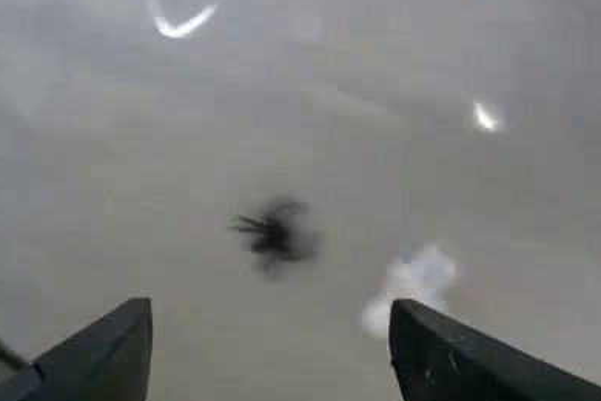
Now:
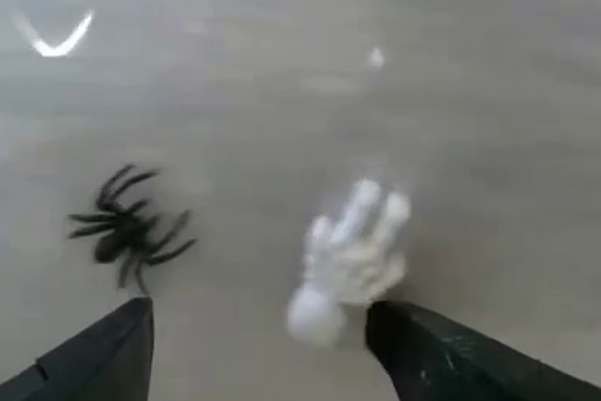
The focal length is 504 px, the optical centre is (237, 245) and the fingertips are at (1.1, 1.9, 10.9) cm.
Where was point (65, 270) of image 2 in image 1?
[223, 250]
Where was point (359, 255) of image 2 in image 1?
[418, 290]
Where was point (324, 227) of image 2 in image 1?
[398, 264]
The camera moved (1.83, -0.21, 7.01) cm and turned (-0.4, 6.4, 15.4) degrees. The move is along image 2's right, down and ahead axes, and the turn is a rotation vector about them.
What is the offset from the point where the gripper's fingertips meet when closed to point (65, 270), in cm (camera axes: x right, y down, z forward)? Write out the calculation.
In image 1: (223, 250)
Lens distortion: small
Without the rotation = (223, 250) rotated by (0.4, -6.4, -15.4) degrees = (168, 258)
Disparity in x = 168 - 65 = 103 px
Pixels from centre = 168 - 237 = -69 px
Depth = (focal length × move right - pixels from centre × move ahead) / disparity = (504 × 1.83 - (-69) × 7.01) / 103 = (922.32 - (-483.69)) / 103 = 1406.01 / 103 = 13.7 cm
Right of the camera = (x - centre x) × depth / focal length = (65 - 237) × 13.7 / 504 = -4.7 cm
Down from the camera = (y - centre y) × depth / focal length = (270 - 245) × 13.7 / 504 = 0.7 cm
Offset = (right, down, depth) - fingertips = (-4.7, 0.7, 13.7) - (1.1, 1.9, 10.9) = (-5.8, -1.2, 2.8) cm
If I closed now, would that point be between the fingertips? no
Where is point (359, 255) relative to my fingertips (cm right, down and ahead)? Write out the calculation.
In image 1: (418, 290)
Lens distortion: small, but the shift is too small to rely on once the turn is undone
Depth by eye ≈ 9.8 cm
Right of the camera = (x - centre x) × depth / focal length = (359 - 237) × 9.8 / 504 = 2.4 cm
Down from the camera = (y - centre y) × depth / focal length = (255 - 245) × 9.8 / 504 = 0.2 cm
Offset = (right, down, depth) - fingertips = (2.4, 0.2, 9.8) - (1.1, 1.9, 10.9) = (1.3, -1.7, -1.1) cm
If I closed now, would that point be between the fingertips? no
